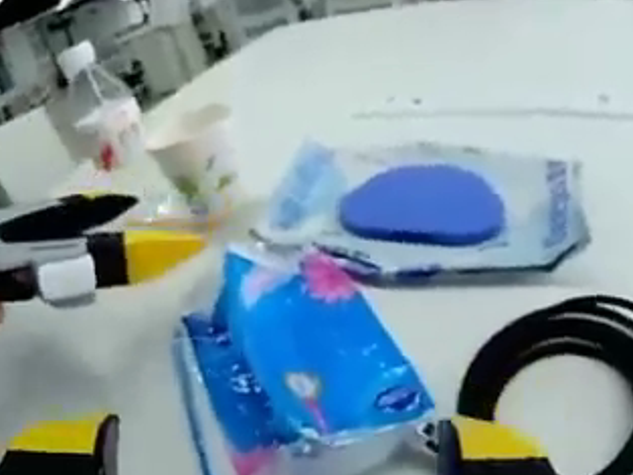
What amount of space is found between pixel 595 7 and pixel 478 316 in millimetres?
747

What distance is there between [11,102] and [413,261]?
5697mm

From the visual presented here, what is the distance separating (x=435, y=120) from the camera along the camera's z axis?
37.8cm

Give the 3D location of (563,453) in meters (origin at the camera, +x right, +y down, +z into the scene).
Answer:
(0.103, 0.087, 0.137)

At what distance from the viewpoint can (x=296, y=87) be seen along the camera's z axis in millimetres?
560

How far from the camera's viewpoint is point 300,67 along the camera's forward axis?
64.1 centimetres

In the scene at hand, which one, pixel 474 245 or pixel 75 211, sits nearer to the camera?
pixel 474 245

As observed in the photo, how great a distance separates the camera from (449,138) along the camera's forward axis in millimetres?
347

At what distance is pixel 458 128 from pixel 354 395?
265mm

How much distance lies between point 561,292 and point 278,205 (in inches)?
7.67

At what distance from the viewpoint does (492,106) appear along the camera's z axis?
14.66 inches

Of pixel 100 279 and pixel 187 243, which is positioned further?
pixel 187 243

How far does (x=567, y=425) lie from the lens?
145 mm

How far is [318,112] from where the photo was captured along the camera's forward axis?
1.541ft

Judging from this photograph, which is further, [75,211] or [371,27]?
[371,27]

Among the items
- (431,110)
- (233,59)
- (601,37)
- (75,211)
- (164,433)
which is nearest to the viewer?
(164,433)

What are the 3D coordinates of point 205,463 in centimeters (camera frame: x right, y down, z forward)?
(-5.0, 10.7, 17.6)

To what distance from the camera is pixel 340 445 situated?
0.133 m

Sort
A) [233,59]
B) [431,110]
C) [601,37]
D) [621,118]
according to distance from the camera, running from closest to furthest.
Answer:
1. [621,118]
2. [431,110]
3. [601,37]
4. [233,59]

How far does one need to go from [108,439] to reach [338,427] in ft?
0.334

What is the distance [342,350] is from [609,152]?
10.11 inches

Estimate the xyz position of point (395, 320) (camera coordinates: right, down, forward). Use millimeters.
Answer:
(42, 43, 219)

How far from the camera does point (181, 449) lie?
0.187m
